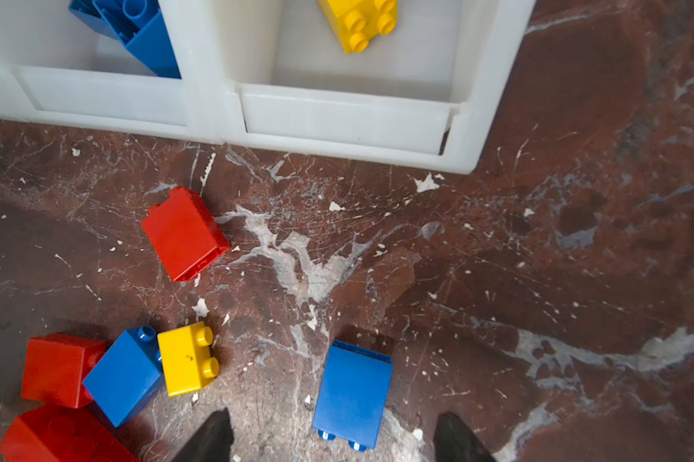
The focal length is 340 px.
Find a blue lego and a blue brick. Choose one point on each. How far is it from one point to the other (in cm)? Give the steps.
Blue lego: at (358, 370), depth ≈ 16.3 cm
Blue brick: at (127, 2), depth ≈ 16.5 cm
Offset in the image plane ≈ 20.3 cm
Depth offset = 16.5 - 16.3 = 0.2 cm
Total distance = √(offset in the image plane² + depth offset²) = √(20.3² + 0.2²) = 20.3 cm
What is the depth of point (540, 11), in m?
0.176
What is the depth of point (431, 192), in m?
0.179
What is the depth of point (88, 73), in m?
0.165
